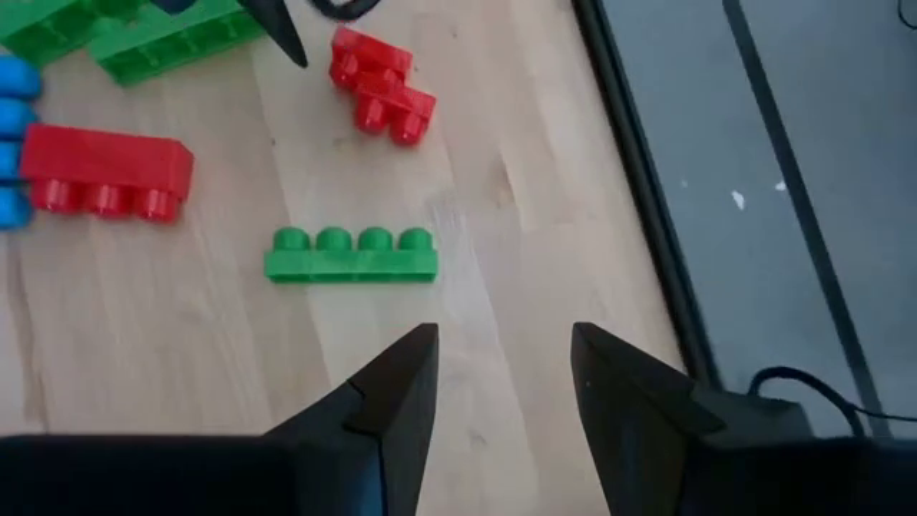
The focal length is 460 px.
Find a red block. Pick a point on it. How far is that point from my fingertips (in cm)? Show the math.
Where the fingertips would meet: pixel (505, 338), depth ~ 10.9 cm
Red block: pixel (112, 174), depth ~ 32.1 cm
Forward = object depth - fingertip depth = 32.1 - 10.9 = 21.2 cm
Right of the fingertips ~ -25.4 cm
Down from the fingertips ~ -7.8 cm
Total distance = sqrt(forward**2 + right**2 + down**2) = sqrt(21.2**2 + (-25.4)**2 + (-7.8)**2) = 34.0 cm
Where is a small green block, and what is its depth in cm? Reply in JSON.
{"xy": [49, 27], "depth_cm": 33.3}
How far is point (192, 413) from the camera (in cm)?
33.7
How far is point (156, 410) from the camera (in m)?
0.333
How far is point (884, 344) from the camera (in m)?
1.488
